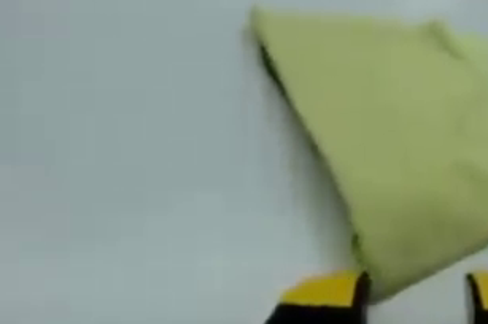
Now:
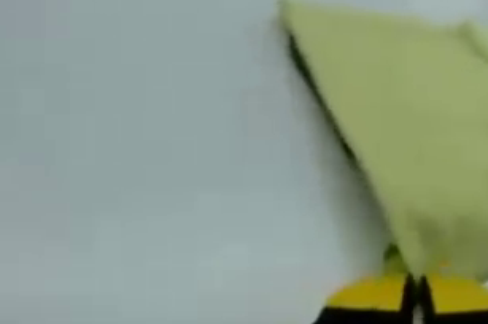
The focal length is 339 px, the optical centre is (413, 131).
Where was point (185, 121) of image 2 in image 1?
[167, 131]
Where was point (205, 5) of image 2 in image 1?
[182, 19]
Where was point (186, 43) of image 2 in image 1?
[165, 57]
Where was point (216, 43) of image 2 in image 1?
[194, 56]
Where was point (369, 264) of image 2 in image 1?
[337, 260]
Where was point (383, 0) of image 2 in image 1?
[354, 3]
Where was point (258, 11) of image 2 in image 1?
[232, 22]
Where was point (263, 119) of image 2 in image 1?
[238, 125]
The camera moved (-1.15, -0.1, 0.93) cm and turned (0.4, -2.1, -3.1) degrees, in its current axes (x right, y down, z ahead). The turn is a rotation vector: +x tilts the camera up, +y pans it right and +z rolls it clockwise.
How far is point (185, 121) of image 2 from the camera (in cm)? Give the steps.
In image 1: (167, 131)
Lens distortion: too large to triangulate
Depth by eye ≈ 12.8 cm
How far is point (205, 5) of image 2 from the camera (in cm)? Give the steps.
In image 1: (182, 19)
Lens distortion: too large to triangulate
Depth by eye ≈ 19.1 cm
